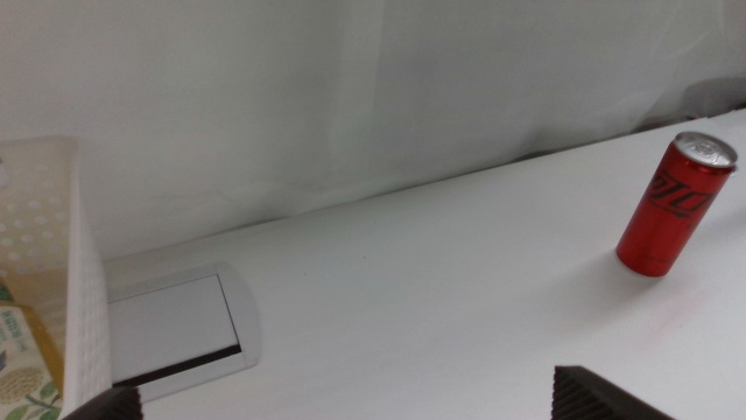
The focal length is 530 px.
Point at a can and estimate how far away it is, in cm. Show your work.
Pixel: (695, 169)
Endpoints: (629, 268), (714, 138)
Size in the image = √((714 - 629)² + (268 - 138)²) = 155 px
Real size ≈ 13.6 cm
Depth = focal length × real size / size in the image = 530 × 13.6 / 155 = 46.5 cm
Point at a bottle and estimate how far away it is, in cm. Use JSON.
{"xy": [32, 368], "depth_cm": 37.9}
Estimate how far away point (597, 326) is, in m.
0.454
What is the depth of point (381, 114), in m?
0.525
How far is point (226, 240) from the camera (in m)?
0.523
